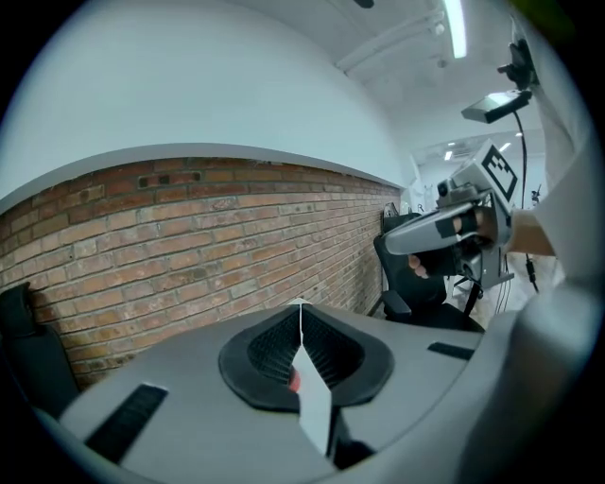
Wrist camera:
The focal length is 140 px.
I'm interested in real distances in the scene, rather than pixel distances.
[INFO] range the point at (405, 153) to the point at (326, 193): 259.5 cm
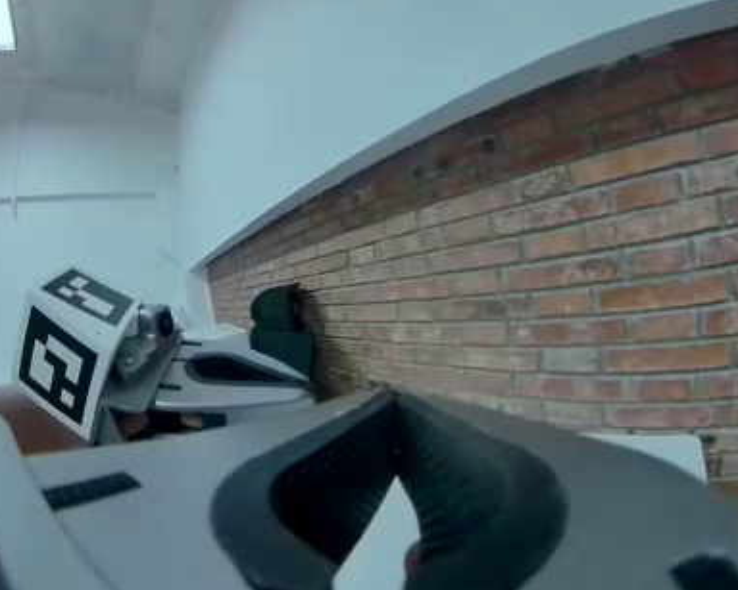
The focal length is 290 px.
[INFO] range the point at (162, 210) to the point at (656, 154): 285.3 cm
